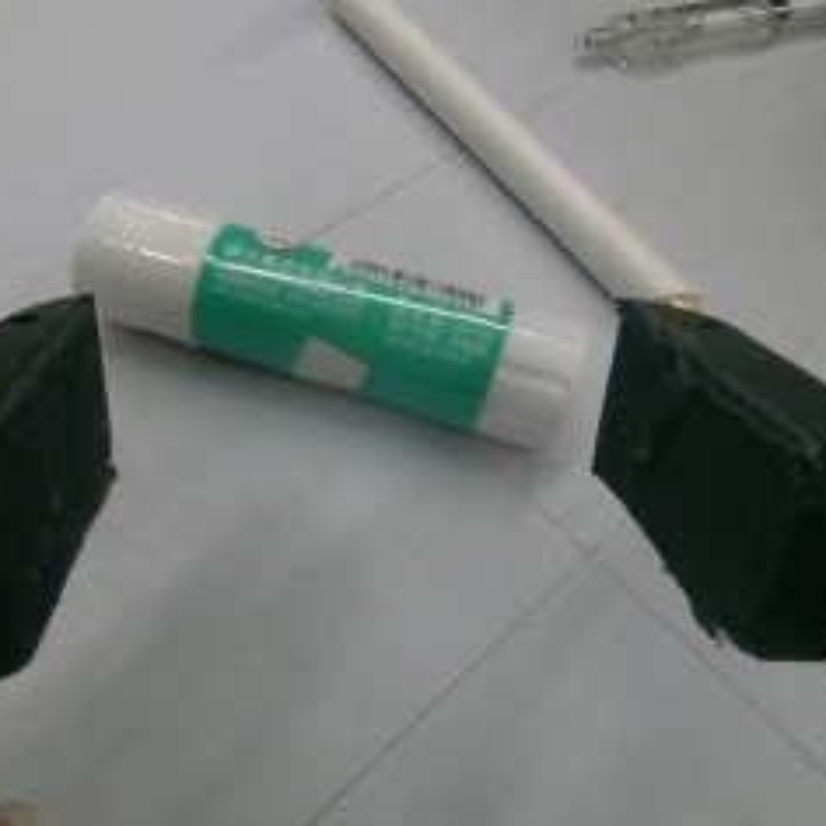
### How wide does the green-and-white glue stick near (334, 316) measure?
approx. 0.023 meters

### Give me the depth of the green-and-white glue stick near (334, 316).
approx. 0.137 meters

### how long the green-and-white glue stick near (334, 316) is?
approx. 0.095 meters

